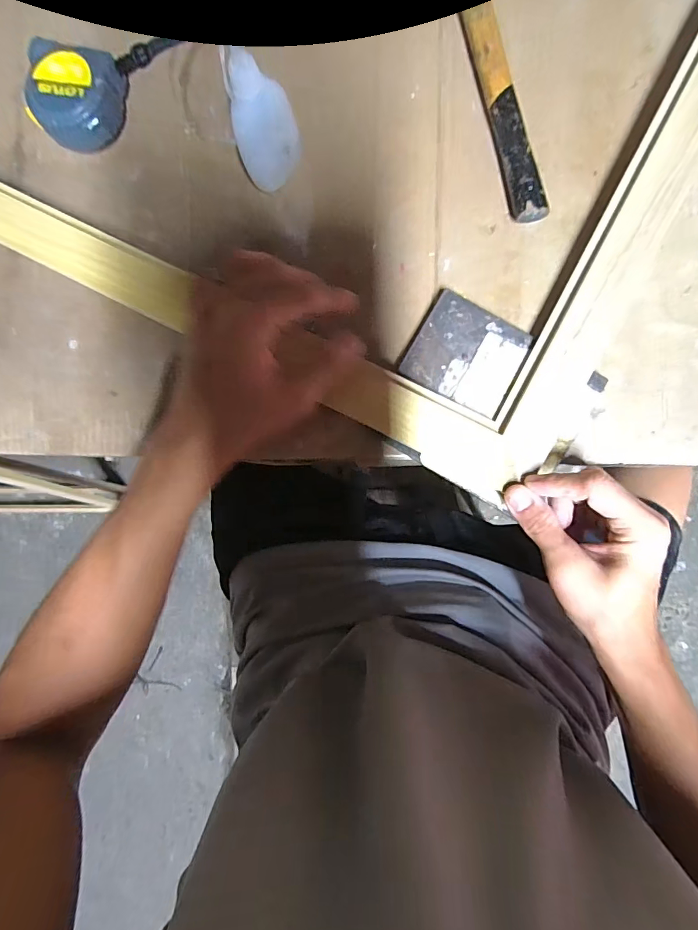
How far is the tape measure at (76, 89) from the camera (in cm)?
32.4
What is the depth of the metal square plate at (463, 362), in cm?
31.4
